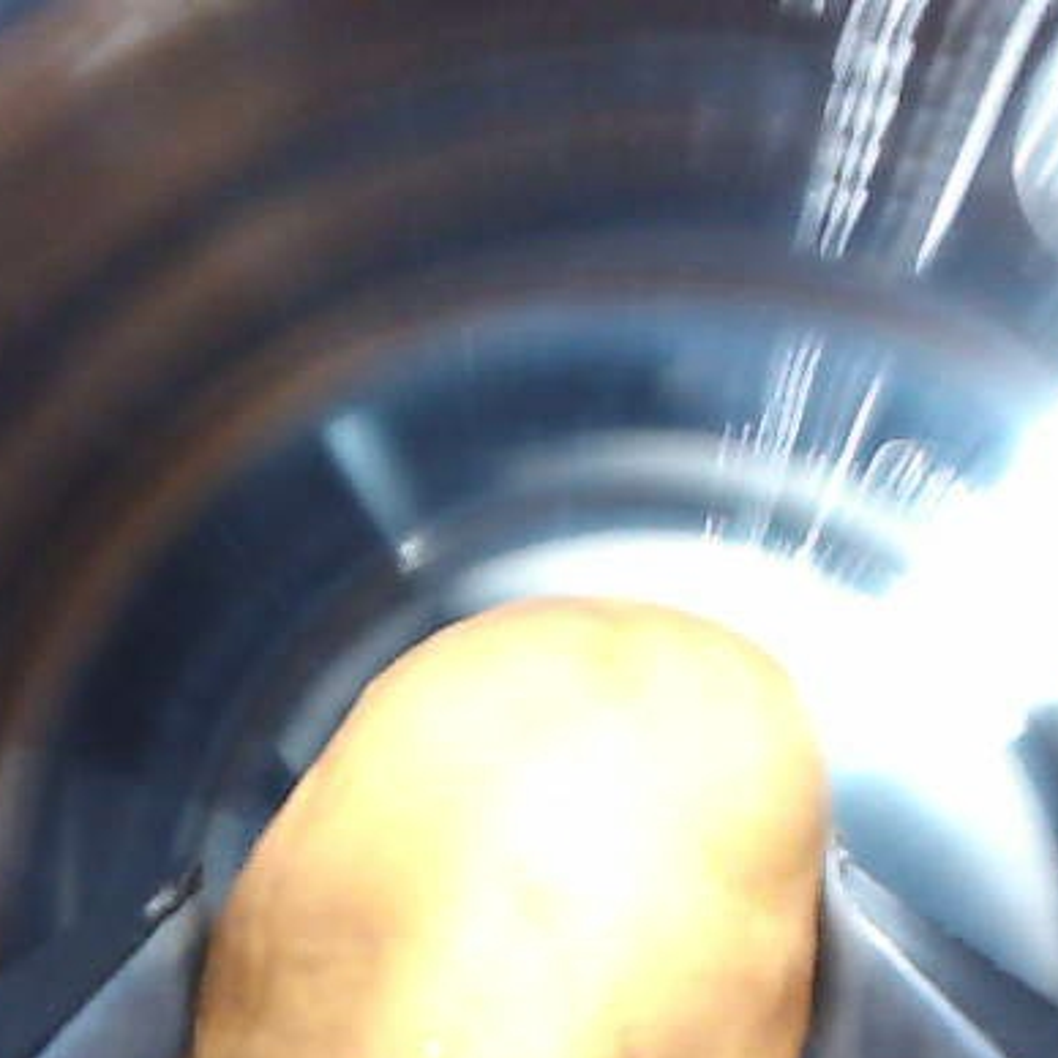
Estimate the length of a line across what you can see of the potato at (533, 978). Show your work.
Actual span ≈ 5.7 cm
Endpoints: (221, 914), (803, 1035)
Span in pixels = √((803 − 221)² + (1035 − 914)²) = 594 px
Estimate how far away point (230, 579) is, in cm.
18.2
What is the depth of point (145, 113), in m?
0.134
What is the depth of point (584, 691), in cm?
11.3
